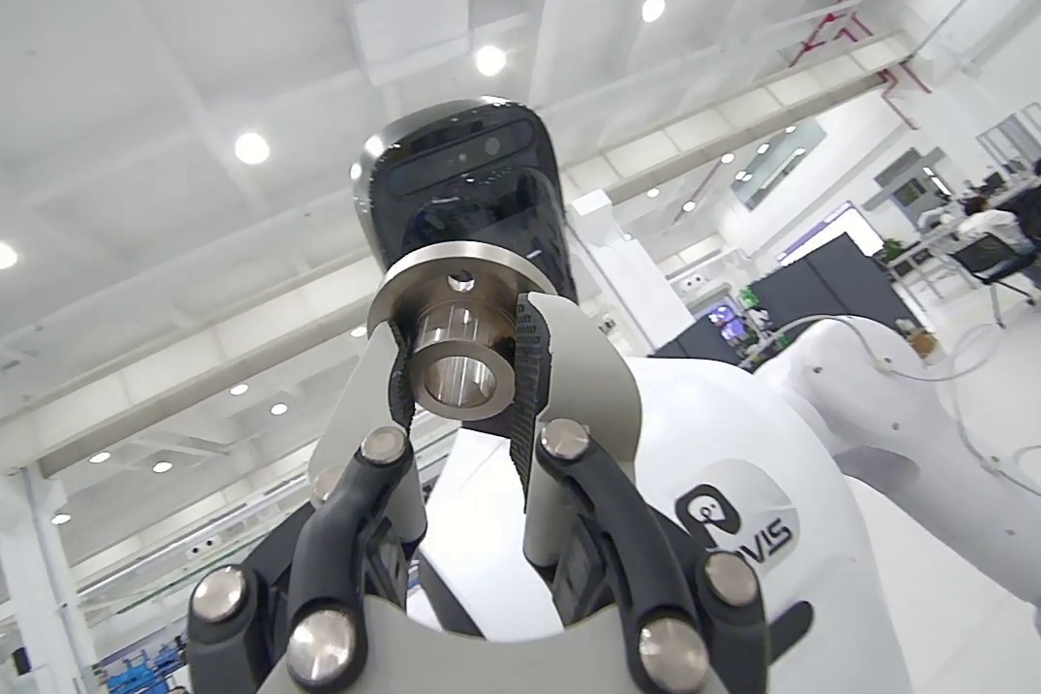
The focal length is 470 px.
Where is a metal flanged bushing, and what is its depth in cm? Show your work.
Pixel: (452, 299)
Opposite edges: (421, 406), (483, 244)
Size in pixels = √((483 - 421)² + (406 - 244)²) = 173 px
Actual size ≈ 4.9 cm
Depth = focal length × actual size / size in pixels = 470 × 4.9 / 173 = 13.3 cm
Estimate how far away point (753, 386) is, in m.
0.330
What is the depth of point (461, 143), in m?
0.314
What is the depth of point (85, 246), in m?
3.524
